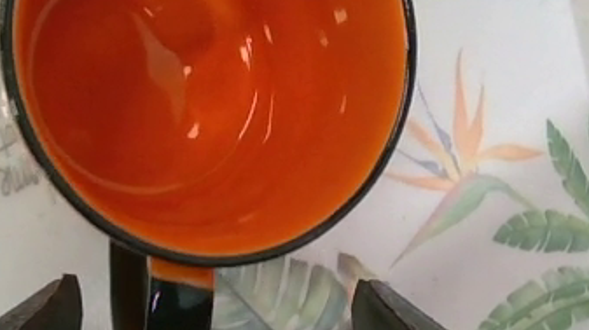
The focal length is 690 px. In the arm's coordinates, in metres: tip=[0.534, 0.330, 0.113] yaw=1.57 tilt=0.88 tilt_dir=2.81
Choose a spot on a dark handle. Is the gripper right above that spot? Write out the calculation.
Dark handle: pixel (159, 297)
Spot straight below the gripper: (217, 295)
Offset right in the image ≈ -0.013 m
Offset up in the image ≈ 0.000 m
Image right, in the arm's axes = (cos(yaw), sin(yaw)) = (cos(1.57), sin(1.57)) = (0.001, 1.000)
Image up, in the arm's axes = (-sin(yaw), cos(yaw)) = (-1.000, 0.001)
Move = offset right × image right + offset up × image up = -0.013 × (0.001, 1.000) + 0.000 × (-1.000, 0.001) = (0.000, -0.013) m
New position = tip + move = (0.534, 0.330) + (0.000, -0.013) = (0.534, 0.317) m
Length of the move = √(0.000² + (-0.013)²) = 0.013 m
Lined up (within 0.02 m)? 0.013 < 0.02, so yes
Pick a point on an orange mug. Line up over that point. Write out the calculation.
Orange mug: pixel (207, 14)
Spot straight below the gripper: (217, 295)
Offset right in the image ≈ 0.016 m
Offset up in the image ≈ 0.072 m
Image right, in the arm's axes = (cos(yaw), sin(yaw)) = (cos(1.57), sin(1.57)) = (0.001, 1.000)
Image up, in the arm's axes = (-sin(yaw), cos(yaw)) = (-1.000, 0.001)
Move = offset right × image right + offset up × image up = 0.016 × (0.001, 1.000) + 0.072 × (-1.000, 0.001) = (-0.072, 0.016) m
New position = tip + move = (0.534, 0.330) + (-0.072, 0.016) = (0.462, 0.346) m
Length of the move = √((-0.072)² + 0.016²) = 0.074 m
Lined up to begin with (within 0.02 m)? 0.074 ≥ 0.02, so no
